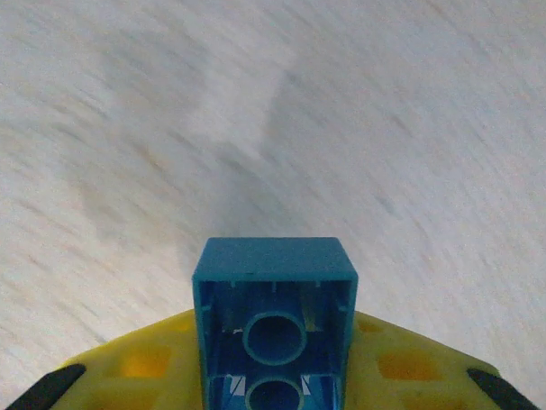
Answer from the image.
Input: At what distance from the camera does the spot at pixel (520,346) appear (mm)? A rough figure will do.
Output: Close to 206 mm.
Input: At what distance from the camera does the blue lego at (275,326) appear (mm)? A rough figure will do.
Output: Close to 79 mm.
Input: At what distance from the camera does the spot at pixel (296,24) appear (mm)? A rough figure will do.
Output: Close to 109 mm.
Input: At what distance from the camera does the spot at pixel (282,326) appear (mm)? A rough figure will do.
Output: Close to 78 mm.
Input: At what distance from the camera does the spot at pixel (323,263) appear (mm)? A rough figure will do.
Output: Close to 71 mm.
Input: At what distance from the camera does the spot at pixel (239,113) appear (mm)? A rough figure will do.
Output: Close to 113 mm.
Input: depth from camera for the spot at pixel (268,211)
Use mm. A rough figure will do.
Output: 127 mm from the camera.
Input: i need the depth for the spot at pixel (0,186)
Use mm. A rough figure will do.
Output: 99 mm.
